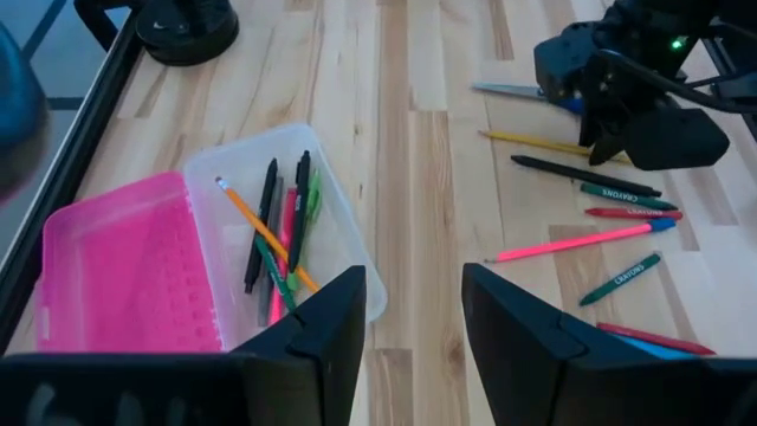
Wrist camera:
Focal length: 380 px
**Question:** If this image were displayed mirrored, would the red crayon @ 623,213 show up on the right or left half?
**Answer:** Left

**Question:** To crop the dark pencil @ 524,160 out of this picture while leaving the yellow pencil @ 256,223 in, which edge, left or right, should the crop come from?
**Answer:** Right

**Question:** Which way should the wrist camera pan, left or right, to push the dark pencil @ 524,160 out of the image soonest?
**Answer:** Left

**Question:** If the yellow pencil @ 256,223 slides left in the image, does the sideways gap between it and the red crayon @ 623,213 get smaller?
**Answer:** No

